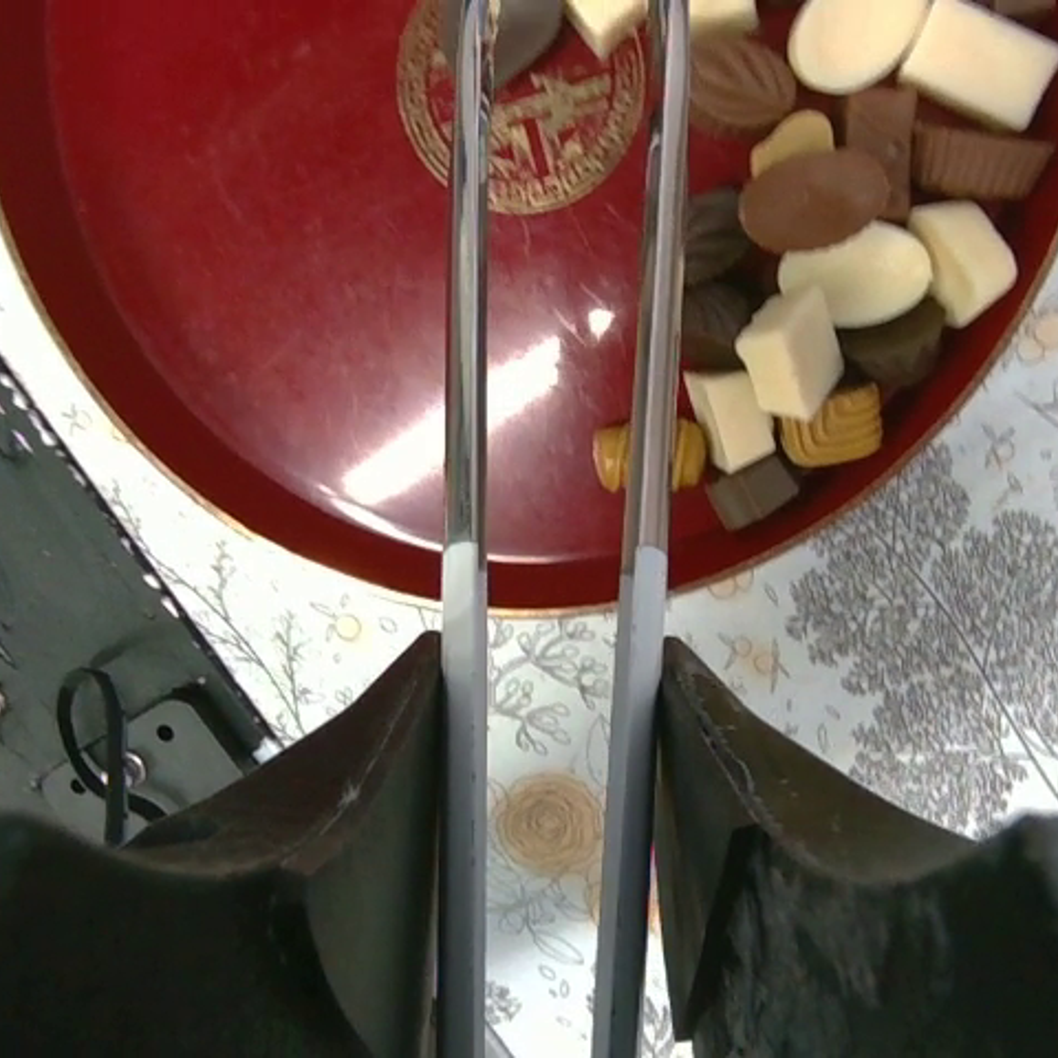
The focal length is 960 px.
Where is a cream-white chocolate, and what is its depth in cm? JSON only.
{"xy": [869, 274], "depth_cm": 25.4}
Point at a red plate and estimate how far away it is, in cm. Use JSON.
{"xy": [214, 133], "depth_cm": 27.9}
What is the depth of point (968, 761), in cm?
31.0
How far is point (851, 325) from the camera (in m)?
0.260
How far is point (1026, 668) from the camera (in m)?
0.301
